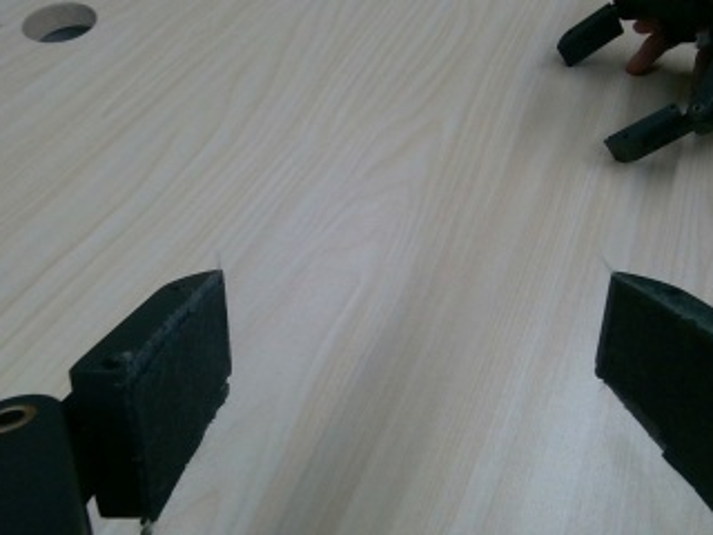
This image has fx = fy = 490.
What is the depth value of the table at (368,224)? In mm, please. Return JSON.
Answer:
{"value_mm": 263}
Ranking the spot at pixel (85,335) and the spot at pixel (357,141) by distance from the camera, which comes out farther? Return JSON.
Answer:
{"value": "spot at pixel (357,141)"}
how far is the spot at pixel (199,212) from the table at (368,224) in real life
In mm, please. Return JSON.
Answer:
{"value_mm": 91}
Looking at this photo, is the spot at pixel (199,212) farther from the camera than the spot at pixel (301,368)? Return JSON.
Answer:
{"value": true}
Which is at less depth: the spot at pixel (493,103) or the spot at pixel (674,237)? Return JSON.
Answer:
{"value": "spot at pixel (674,237)"}
